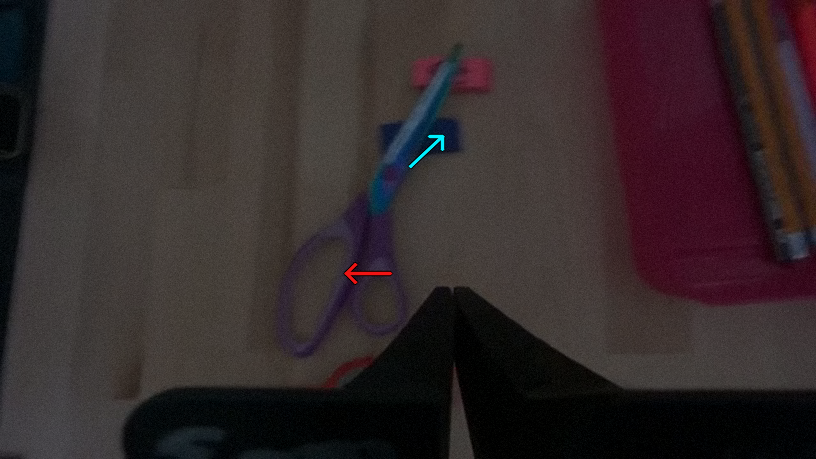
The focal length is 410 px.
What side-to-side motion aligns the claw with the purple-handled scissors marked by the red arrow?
Looks like 0.050 metres to the left.
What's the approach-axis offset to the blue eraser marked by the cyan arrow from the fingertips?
About 0.161 metres.
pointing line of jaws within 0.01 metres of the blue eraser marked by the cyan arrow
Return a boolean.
false
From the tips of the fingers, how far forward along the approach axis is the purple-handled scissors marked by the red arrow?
I'd say 0.129 metres.
